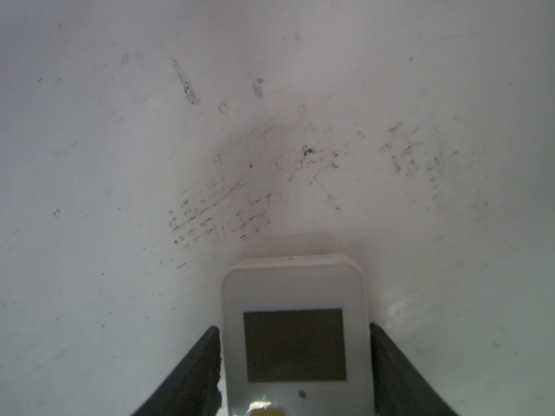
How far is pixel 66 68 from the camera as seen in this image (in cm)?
11.3

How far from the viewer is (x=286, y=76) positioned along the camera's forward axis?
0.321ft

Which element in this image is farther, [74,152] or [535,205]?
[74,152]

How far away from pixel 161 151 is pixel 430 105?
114mm

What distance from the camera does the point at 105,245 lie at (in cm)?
11.2

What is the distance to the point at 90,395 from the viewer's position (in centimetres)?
11.5

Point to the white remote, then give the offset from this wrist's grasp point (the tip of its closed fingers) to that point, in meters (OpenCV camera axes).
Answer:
(293, 284), offset (0.000, -0.023, -0.009)

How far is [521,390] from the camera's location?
8.5cm

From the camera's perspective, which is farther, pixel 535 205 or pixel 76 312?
pixel 76 312

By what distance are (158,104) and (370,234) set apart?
10.5cm

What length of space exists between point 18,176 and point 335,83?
14.9 centimetres

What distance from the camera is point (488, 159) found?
0.280 ft

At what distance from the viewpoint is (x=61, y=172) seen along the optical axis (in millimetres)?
114

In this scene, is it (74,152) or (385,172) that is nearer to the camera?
(385,172)

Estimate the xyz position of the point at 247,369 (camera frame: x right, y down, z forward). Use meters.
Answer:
(-0.010, 0.056, 0.089)

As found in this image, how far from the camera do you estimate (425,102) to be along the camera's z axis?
0.089m

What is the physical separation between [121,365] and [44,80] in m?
0.127

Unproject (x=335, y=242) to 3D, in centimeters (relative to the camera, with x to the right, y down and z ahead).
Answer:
(2.5, 1.4, 9.7)
